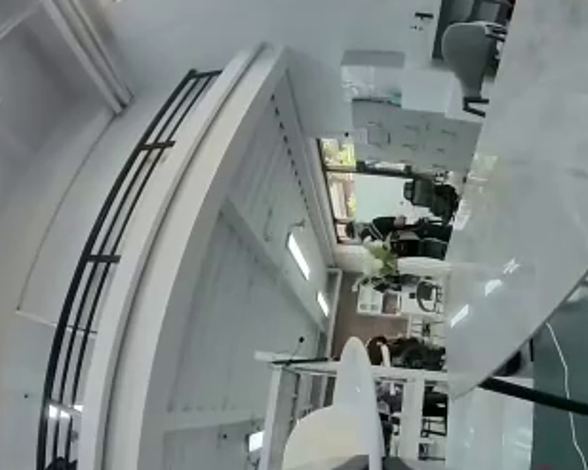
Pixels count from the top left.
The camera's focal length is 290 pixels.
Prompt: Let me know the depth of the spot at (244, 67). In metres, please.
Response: 3.092 metres

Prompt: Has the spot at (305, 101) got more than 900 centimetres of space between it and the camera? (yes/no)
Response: no

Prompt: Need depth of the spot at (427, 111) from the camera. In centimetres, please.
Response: 300.2 centimetres

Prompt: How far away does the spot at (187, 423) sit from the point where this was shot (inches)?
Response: 82.2 inches

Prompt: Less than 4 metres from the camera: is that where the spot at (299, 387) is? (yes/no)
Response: yes

